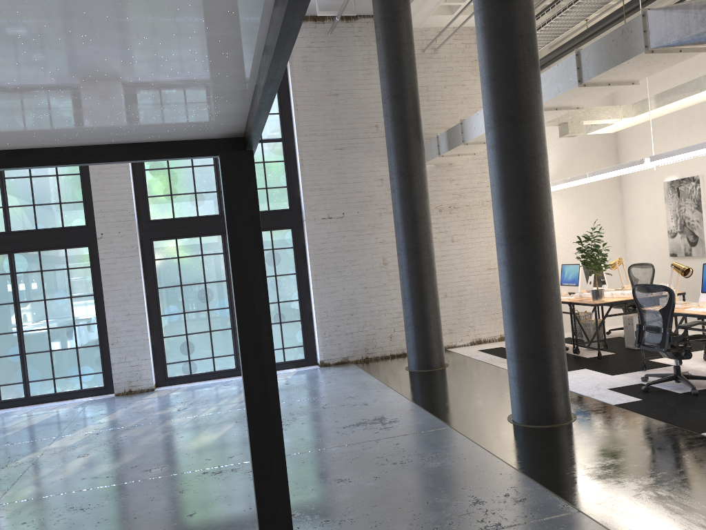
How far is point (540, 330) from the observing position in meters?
5.36

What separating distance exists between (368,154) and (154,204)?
3.38 meters

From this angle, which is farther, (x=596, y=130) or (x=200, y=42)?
(x=596, y=130)

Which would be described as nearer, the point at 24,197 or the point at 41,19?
the point at 41,19

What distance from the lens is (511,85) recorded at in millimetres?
5313

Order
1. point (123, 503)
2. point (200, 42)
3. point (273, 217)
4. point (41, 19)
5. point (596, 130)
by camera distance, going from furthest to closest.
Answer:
1. point (273, 217)
2. point (596, 130)
3. point (123, 503)
4. point (200, 42)
5. point (41, 19)

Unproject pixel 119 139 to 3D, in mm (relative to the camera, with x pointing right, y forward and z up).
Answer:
(-1049, 2748, 608)

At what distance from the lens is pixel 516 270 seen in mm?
5400

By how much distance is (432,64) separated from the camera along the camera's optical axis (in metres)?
9.89

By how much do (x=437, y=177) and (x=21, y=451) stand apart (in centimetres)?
690

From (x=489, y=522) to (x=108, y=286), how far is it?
6.86 meters

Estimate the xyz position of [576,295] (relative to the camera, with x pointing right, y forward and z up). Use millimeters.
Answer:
(3174, 8700, -302)

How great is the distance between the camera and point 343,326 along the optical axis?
9574mm

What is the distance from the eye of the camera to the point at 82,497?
15.7 feet

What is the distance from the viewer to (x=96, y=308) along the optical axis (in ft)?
29.5

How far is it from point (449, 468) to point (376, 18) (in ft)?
20.6

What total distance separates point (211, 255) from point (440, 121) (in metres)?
4.24

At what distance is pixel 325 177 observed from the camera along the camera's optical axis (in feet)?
31.2

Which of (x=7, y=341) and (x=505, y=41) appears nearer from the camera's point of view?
(x=505, y=41)

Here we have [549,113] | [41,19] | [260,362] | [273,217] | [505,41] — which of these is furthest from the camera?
[273,217]

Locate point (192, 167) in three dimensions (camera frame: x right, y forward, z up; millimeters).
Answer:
(-2452, 9351, 1637)

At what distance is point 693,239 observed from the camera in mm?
9150

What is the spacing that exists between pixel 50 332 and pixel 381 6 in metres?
6.59
